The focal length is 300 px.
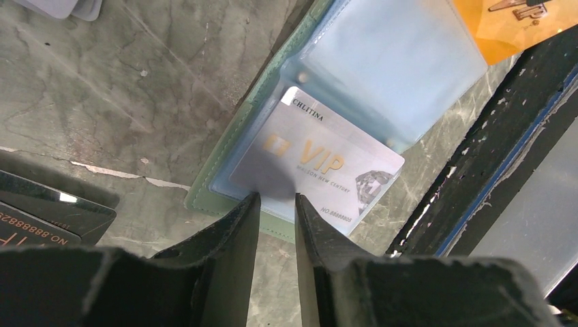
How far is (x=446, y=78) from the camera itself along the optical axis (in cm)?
15.4

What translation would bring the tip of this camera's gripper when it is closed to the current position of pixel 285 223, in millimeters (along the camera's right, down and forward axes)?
(5, 15, 16)

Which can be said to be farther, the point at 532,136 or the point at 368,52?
the point at 532,136

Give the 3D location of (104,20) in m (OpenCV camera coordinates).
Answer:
(-0.061, -0.048, 0.097)

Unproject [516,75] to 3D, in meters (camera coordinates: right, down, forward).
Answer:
(0.161, -0.063, 0.205)

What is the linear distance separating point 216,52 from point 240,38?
0.011 meters

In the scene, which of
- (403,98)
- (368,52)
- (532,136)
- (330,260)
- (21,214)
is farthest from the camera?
(532,136)

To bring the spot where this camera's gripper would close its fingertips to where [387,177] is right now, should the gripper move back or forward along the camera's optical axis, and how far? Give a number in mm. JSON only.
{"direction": "forward", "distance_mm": 20}

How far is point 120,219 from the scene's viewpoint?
0.132m

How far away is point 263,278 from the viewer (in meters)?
0.192

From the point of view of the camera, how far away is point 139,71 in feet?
0.355

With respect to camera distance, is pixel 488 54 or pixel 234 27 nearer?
pixel 234 27

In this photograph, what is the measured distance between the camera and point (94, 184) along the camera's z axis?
0.120m

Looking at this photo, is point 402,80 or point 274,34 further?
point 402,80

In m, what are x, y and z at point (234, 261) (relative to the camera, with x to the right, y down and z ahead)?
(-0.016, 0.029, 0.087)

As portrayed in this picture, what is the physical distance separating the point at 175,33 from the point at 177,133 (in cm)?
3.9

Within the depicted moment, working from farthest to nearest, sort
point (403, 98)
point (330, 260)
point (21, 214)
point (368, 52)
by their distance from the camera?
point (403, 98) → point (368, 52) → point (21, 214) → point (330, 260)

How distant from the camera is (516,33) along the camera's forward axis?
0.141m

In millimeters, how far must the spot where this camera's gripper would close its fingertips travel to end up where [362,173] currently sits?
50

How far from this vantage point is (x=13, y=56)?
0.092 metres

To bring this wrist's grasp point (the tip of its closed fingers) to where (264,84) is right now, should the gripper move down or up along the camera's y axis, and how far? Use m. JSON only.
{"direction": "up", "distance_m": 0.053}

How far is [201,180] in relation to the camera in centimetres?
13.8

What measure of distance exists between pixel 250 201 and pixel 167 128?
1.83 inches

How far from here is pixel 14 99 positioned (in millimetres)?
97

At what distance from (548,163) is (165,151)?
343mm

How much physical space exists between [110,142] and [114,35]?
0.040 m

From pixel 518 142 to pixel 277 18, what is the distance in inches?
9.34
